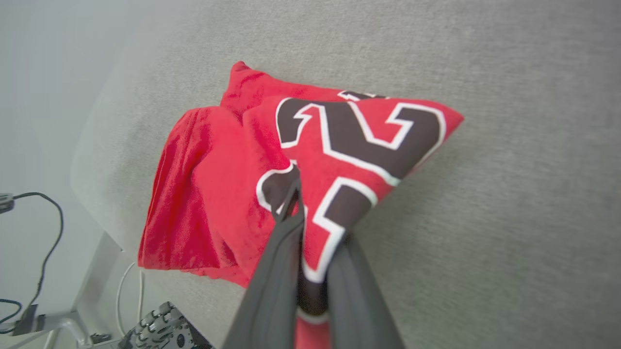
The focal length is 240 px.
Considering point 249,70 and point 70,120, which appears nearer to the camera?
point 249,70

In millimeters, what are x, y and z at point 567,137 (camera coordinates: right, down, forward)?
(139, -18, 121)

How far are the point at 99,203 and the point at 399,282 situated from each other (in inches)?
16.64

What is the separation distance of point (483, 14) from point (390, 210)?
153mm

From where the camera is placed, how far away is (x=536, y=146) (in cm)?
12.6

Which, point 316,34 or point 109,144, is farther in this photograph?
point 109,144

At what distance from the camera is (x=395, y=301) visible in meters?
0.140

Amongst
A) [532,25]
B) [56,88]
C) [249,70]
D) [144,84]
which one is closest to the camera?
[532,25]

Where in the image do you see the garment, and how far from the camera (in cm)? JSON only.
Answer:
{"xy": [218, 175], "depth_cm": 17.1}

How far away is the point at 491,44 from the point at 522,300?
15.4 centimetres

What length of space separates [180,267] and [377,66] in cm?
21.9

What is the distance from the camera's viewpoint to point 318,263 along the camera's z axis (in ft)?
0.225

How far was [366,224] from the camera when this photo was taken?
15.7 centimetres

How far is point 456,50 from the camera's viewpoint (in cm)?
16.1

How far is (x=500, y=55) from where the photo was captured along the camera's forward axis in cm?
14.7

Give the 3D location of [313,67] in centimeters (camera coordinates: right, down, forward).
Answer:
(0.4, -9.4, 21.4)

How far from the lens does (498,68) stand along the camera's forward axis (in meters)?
0.145

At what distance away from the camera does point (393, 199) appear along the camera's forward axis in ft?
0.498
